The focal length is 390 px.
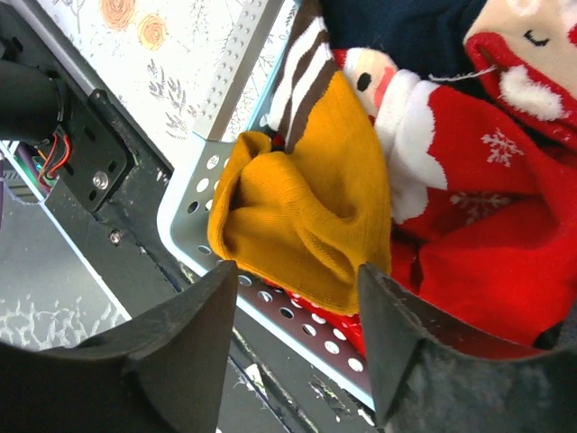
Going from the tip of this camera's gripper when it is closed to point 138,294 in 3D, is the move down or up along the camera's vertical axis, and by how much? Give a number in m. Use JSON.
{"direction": "down", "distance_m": 0.048}

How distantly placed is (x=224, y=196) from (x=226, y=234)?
23 millimetres

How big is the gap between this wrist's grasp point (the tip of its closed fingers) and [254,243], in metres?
0.042

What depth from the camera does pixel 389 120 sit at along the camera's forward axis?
0.148 metres

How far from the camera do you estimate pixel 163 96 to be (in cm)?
30.8

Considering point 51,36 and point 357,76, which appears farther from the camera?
point 51,36

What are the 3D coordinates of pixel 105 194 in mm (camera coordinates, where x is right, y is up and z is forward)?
(-154, 19, 333)

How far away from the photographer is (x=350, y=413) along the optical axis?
0.924 feet

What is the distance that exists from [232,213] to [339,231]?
7.0 cm

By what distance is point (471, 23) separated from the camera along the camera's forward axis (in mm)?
139

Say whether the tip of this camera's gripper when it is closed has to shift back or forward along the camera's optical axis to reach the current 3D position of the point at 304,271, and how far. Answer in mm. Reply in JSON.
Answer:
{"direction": "forward", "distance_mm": 23}

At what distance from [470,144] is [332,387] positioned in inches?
8.59

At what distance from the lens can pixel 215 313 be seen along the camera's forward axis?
0.345 feet

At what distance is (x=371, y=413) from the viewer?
0.903 ft

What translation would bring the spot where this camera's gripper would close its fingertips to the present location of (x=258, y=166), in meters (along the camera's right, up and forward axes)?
(-0.019, 0.045, 0.049)

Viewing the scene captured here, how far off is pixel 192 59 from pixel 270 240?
0.180m

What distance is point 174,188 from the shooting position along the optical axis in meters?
0.211

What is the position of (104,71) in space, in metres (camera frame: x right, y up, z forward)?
(-0.153, 0.120, 0.328)

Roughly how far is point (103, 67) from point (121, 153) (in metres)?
0.076

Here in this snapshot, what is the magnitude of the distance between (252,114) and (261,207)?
2.46 inches

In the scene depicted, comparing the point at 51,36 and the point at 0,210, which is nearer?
the point at 51,36

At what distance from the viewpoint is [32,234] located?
1.270ft

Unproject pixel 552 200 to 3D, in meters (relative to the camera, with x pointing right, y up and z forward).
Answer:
(0.079, 0.005, 0.113)

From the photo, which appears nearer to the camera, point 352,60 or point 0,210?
point 352,60

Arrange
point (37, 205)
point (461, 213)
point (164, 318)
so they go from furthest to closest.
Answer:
point (37, 205) → point (461, 213) → point (164, 318)

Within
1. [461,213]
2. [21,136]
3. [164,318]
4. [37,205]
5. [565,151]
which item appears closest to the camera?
[164,318]

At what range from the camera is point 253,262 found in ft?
0.588
